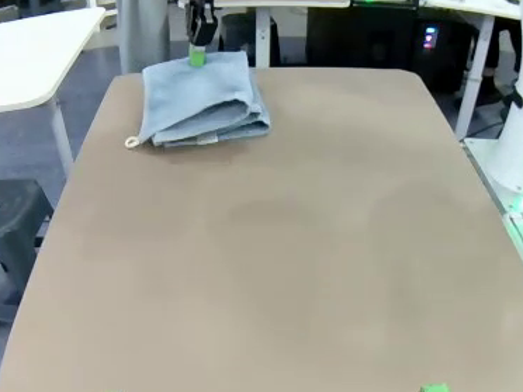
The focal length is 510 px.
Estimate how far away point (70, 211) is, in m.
0.645
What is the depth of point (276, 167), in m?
0.707
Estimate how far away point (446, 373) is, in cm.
47.9
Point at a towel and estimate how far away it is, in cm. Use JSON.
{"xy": [210, 103], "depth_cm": 74.0}
